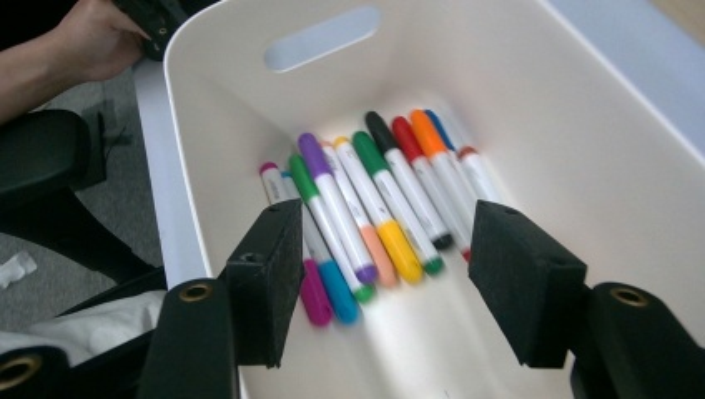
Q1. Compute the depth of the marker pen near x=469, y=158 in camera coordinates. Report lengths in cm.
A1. 28.3 cm

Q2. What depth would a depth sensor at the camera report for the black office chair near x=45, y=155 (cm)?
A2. 32.4 cm

